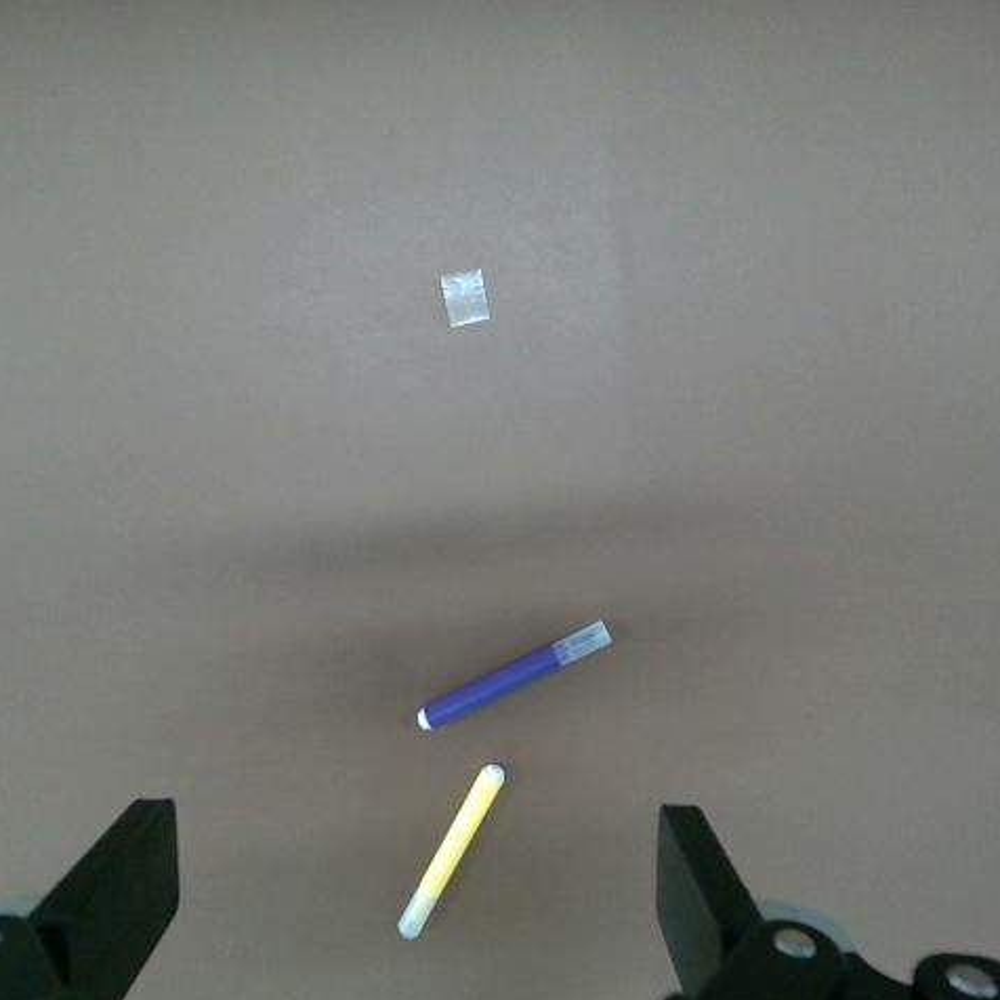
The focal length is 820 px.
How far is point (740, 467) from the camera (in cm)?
49.7
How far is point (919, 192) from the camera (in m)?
0.470
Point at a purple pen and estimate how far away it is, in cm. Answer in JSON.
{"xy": [587, 639], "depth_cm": 51.4}
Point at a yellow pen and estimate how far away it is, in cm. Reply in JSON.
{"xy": [490, 778], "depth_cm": 52.2}
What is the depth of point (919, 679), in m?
0.518
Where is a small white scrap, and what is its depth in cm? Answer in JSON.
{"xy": [467, 295], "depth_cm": 48.1}
